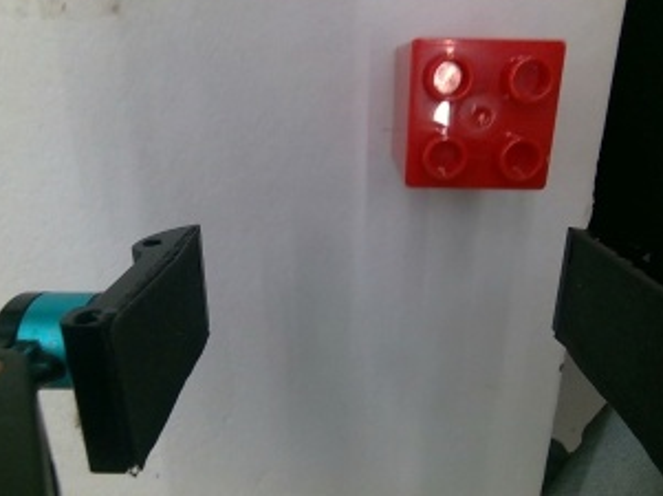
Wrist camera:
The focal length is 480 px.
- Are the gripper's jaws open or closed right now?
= Open
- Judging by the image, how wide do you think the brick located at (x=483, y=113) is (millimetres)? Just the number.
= 33
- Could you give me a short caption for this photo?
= Red toy brick near an open gripper
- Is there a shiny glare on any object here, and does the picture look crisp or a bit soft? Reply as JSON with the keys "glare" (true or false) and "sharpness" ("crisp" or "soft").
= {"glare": true, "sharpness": "soft"}
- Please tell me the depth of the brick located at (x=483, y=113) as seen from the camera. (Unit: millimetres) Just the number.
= 106
